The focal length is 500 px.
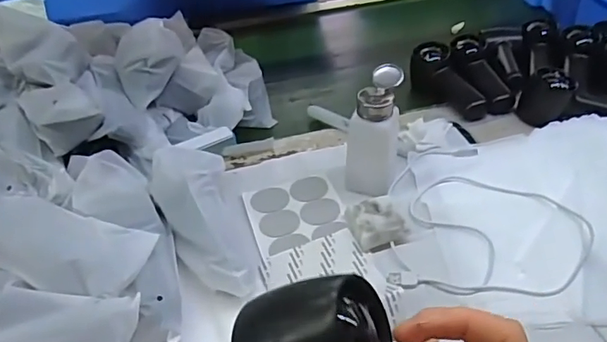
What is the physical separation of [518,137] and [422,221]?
8.49 inches

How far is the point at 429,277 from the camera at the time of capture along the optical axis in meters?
0.513

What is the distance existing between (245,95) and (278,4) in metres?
0.465

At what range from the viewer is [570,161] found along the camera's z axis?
24.39 inches

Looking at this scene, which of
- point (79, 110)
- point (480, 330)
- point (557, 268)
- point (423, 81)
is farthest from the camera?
point (423, 81)

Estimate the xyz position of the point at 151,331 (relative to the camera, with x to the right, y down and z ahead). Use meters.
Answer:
(-0.140, 0.147, 0.459)

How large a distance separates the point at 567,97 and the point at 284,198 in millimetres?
411

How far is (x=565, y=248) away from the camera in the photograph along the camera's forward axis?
1.702ft

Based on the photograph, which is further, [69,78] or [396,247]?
[69,78]

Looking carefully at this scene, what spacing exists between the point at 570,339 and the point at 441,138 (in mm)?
307

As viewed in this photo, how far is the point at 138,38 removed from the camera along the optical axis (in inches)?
25.91

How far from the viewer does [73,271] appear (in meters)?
0.474

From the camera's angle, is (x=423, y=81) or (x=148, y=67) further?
(x=423, y=81)

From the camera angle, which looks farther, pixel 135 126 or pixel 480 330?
pixel 135 126

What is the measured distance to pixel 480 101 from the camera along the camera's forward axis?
718 mm

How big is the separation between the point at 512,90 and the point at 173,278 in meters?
0.542

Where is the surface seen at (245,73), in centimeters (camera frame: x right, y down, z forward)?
(-8.7, -14.7, 75.2)

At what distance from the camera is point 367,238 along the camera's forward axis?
53.7cm

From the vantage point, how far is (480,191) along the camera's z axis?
1.986 ft

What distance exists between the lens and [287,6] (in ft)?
3.698

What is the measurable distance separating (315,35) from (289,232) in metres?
0.758

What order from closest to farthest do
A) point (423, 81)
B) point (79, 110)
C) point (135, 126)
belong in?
point (79, 110), point (135, 126), point (423, 81)

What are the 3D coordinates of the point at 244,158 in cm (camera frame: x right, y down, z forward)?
(-8.1, -1.7, 68.7)
